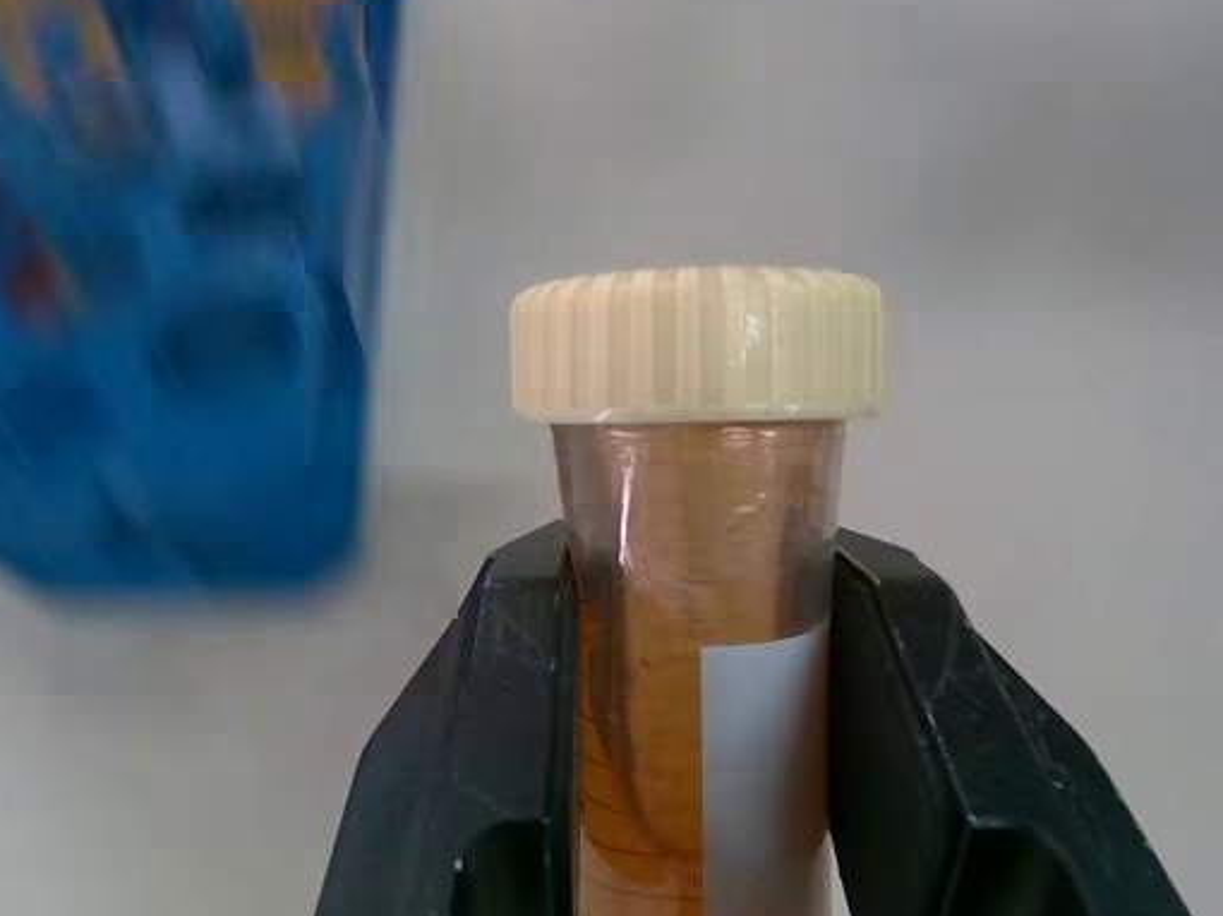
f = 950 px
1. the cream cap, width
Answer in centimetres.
Best guess: 1.2 cm.
